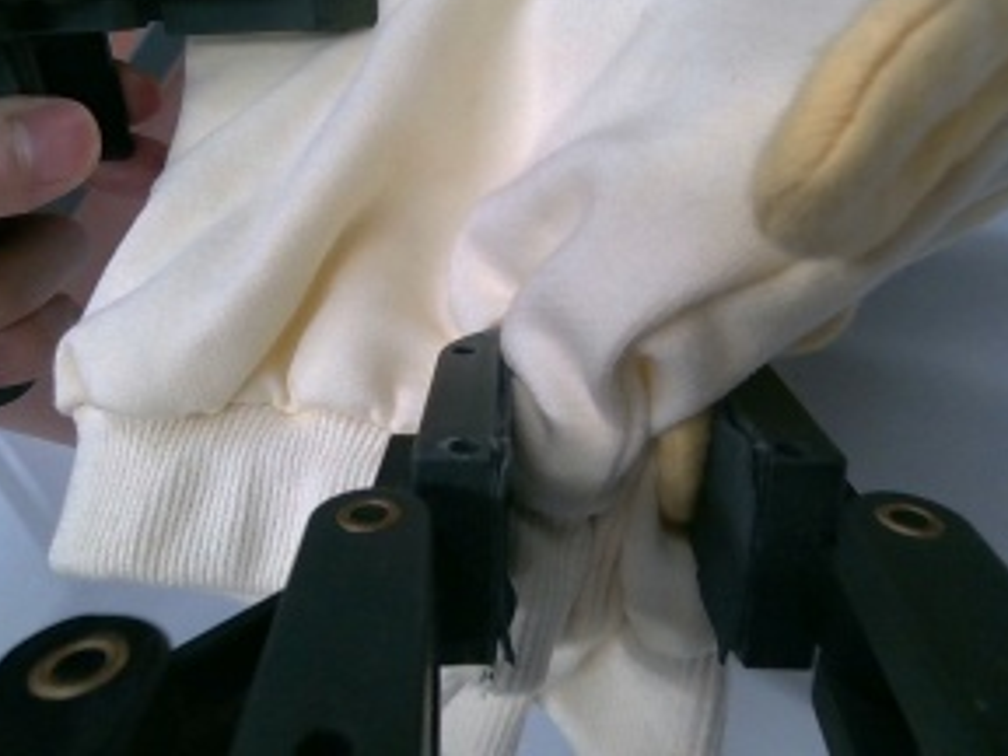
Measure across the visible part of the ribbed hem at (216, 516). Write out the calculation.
Real size ≈ 2.6 cm
Opposite edges: (208, 586), (229, 409)
Size in the image = √((229 - 208)² + (586 - 409)²) = 178 px
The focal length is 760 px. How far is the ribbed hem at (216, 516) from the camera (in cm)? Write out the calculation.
Depth = focal length × real size / size in the image = 760 × 2.6 / 178 = 11.1 cm
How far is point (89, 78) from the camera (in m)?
0.161
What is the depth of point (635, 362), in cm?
8.3
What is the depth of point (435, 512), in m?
0.073
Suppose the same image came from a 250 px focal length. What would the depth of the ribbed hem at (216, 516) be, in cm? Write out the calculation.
Depth = focal length × real size / size in the image = 250 × 2.6 / 178 = 3.7 cm
